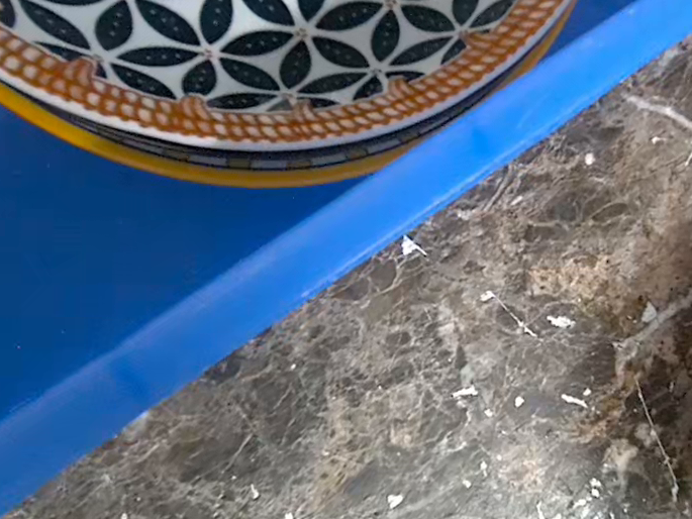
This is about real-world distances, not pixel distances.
(1) How far apart, point to point, are point 420,254 and point 187,152?
Solution: 3.5 in
(2) How far apart, point to point, are point 47,405 and point 322,443?
Solution: 4.5 in
(3) How far apart, point to point, are point 484,160 and point 447,138?
Solution: 0.3 in
(4) From the camera, how far is point 447,138?
Solution: 5.1 in
(5) What distance separates point 187,152 from the camera?
Solution: 6.8 in
(6) distance camera point 420,254
Solution: 9.1 in
